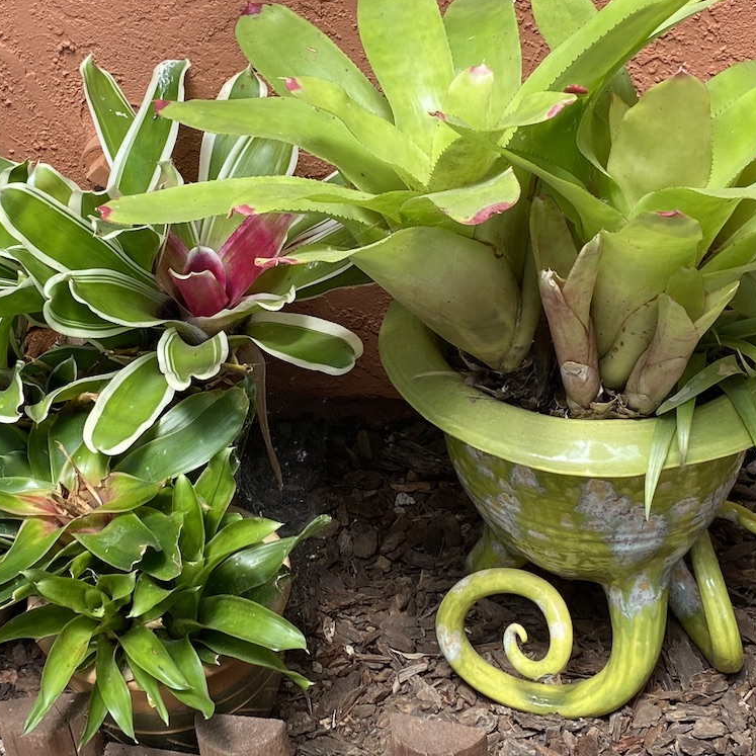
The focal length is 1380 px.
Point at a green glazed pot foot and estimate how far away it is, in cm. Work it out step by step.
Location: (552, 696)
Endpoints: (440, 641), (661, 644)
Apparent size = √((661 - 440)² + (644 - 641)²) = 221 px
Actual size ≈ 18.1 cm
Distance from the camera = focal length · actual size / apparent size = 1380 · 18.1 / 221 = 113.0 cm
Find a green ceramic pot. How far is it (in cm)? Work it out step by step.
Location: (588, 522)
Endpoints: (381, 358), (741, 646)
Apparent size = √((741 - 381)² + (646 - 358)²) = 461 px
Actual size ≈ 36.1 cm
Distance from the camera = focal length · actual size / apparent size = 1380 · 36.1 / 461 = 108.1 cm
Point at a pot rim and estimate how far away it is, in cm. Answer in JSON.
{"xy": [576, 435], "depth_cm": 101.9}
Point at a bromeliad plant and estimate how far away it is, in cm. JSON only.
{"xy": [71, 281], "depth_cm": 106.5}
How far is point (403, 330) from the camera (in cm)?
113.6
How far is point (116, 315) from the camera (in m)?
1.103
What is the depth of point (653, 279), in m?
0.964
